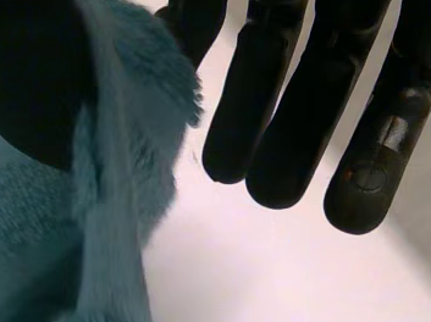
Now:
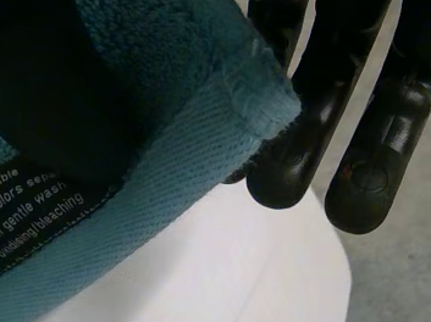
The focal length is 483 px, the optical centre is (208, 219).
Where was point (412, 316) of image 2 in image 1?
out of view
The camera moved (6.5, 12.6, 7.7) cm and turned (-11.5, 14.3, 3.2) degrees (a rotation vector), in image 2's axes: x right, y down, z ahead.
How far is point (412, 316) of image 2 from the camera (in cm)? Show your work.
Same point in image 1: out of view, so can't triangulate
Depth by eye ≈ 64.9 cm
